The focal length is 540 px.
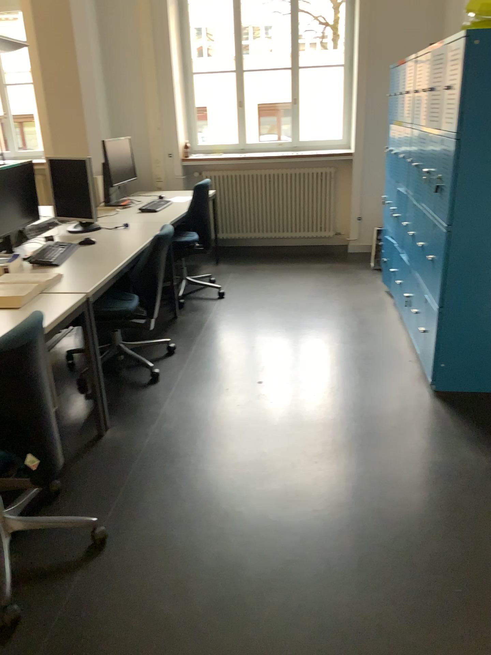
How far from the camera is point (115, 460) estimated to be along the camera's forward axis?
97.6 inches

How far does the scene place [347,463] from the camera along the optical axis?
2396 millimetres

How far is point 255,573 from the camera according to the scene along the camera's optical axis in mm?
1844

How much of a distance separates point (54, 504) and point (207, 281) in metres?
2.87

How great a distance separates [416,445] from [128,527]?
1.32 meters

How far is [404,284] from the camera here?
11.2 feet

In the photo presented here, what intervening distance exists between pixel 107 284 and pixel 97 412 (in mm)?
648

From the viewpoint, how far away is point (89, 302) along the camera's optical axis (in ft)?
8.48

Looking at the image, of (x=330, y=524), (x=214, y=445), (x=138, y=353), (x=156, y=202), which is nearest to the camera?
(x=330, y=524)

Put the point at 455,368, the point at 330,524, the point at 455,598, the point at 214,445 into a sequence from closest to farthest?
1. the point at 455,598
2. the point at 330,524
3. the point at 214,445
4. the point at 455,368

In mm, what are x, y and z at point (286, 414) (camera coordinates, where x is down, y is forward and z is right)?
(483, 2797, 215)

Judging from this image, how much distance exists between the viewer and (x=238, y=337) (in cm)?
374

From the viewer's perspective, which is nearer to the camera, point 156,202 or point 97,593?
point 97,593

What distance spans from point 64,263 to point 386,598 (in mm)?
2239

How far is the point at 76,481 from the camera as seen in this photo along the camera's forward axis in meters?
2.33

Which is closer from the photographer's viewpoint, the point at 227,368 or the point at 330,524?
the point at 330,524

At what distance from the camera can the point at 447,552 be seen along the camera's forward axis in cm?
190

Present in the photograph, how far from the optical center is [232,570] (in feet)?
6.09

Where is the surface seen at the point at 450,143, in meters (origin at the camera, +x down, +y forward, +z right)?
(-0.77, 2.38, 0.90)

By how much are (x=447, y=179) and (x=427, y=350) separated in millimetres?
957

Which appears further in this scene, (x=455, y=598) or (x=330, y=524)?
(x=330, y=524)

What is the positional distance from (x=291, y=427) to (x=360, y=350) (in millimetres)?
998

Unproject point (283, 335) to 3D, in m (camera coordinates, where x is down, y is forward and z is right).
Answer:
(0.10, 3.75, 0.27)
